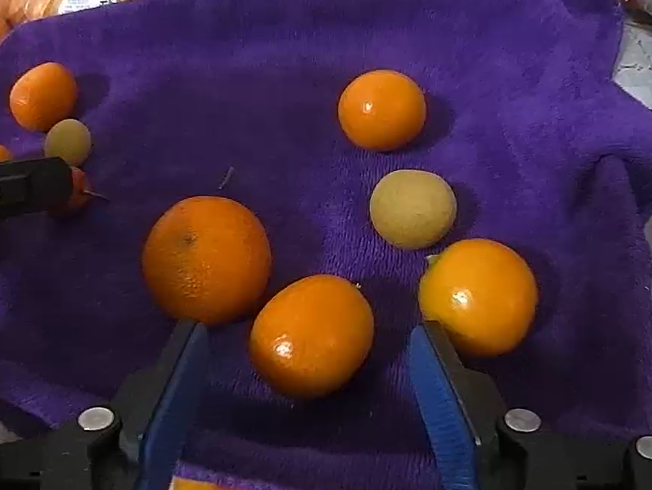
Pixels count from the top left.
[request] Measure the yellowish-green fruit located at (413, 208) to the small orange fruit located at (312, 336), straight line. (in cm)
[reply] 5.1 cm.
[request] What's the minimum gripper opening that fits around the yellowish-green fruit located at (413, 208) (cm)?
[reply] 2.9 cm.
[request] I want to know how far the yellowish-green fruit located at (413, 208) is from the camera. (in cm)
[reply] 14.0 cm.
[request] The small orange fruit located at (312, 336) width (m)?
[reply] 0.035 m.
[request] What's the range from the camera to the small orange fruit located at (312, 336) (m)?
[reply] 0.117 m.
